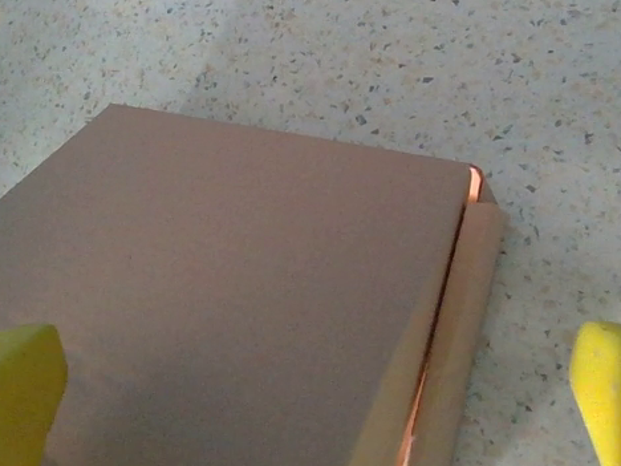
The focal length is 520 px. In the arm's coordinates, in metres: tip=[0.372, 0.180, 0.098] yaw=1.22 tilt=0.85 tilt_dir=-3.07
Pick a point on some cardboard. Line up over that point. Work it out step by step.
Cardboard: pixel (240, 283)
Where the gripper would land: (354, 344)
Offset right in the image ~ -0.030 m
Offset up in the image ~ 0.013 m
Image right, in the arm's axes = (cos(yaw), sin(yaw)) = (cos(1.22), sin(1.22)) = (0.344, 0.939)
Image up, in the arm's axes = (-sin(yaw), cos(yaw)) = (-0.939, 0.344)
Move = offset right * image right + offset up * image up = -0.030 * (0.344, 0.939) + 0.013 * (-0.939, 0.344) = (-0.023, -0.024) m
New position = tip + move = (0.372, 0.180) + (-0.023, -0.024) = (0.349, 0.156) m
Length of the move = sqrt((-0.023)**2 + (-0.024)**2) = 0.033 m
Already lined up (within 0.02 m)? 0.033 >= 0.02, so no
